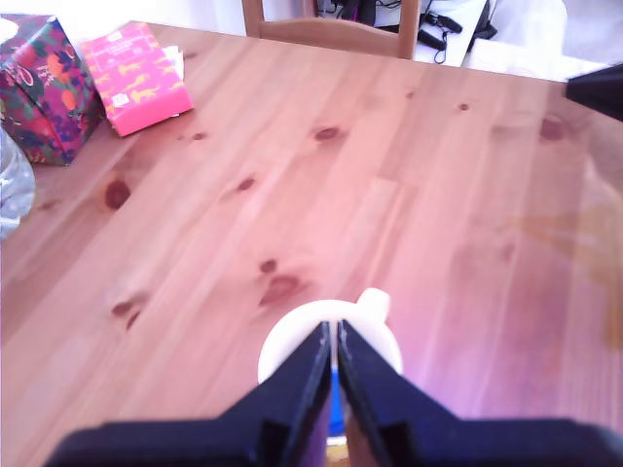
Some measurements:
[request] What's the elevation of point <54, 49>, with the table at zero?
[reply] ~102 millimeters
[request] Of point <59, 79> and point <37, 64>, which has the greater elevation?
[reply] point <37, 64>
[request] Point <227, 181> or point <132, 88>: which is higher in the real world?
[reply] point <132, 88>
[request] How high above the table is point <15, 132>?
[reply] ~51 millimeters
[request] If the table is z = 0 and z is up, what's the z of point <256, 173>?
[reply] ~0 millimeters
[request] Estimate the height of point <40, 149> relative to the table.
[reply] ~26 millimeters
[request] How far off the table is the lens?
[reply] ~329 millimeters
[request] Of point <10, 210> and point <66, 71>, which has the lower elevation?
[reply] point <10, 210>
